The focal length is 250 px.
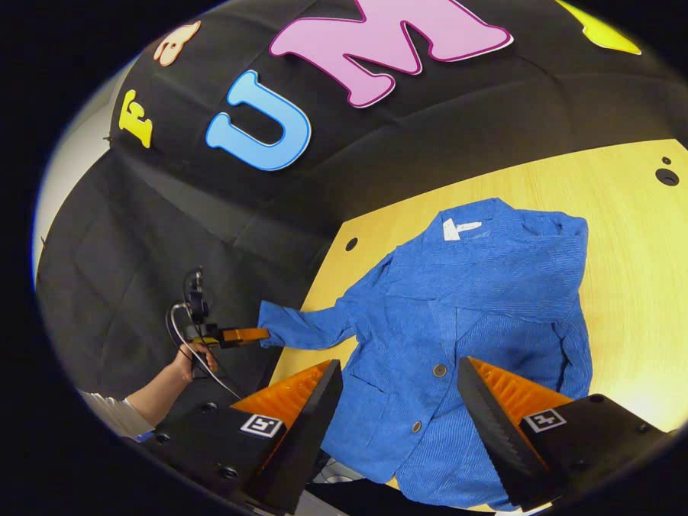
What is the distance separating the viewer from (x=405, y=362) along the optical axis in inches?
13.72

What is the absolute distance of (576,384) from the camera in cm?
13.5

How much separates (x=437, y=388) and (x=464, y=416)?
64 mm

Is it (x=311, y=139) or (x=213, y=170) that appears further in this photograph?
(x=213, y=170)

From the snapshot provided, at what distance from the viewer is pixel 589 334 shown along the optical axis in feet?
0.53

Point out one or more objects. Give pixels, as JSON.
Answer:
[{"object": "pale wooden worktop", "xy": [666, 272]}]

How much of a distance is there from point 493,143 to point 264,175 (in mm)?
644

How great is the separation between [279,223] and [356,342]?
0.70 metres

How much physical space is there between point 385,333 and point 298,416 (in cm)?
36.7

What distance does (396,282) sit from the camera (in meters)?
0.50

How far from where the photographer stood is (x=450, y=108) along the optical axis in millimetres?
353

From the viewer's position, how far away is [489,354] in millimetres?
256

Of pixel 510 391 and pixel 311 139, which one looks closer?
pixel 510 391

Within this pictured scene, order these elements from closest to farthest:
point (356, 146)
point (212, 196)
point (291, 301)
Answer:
point (356, 146), point (212, 196), point (291, 301)

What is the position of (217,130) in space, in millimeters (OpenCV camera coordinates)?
(-375, -393, 524)

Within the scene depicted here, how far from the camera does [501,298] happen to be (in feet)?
0.94

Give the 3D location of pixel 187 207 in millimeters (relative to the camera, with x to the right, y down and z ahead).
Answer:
(-653, -230, 830)

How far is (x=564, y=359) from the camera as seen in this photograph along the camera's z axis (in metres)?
0.17
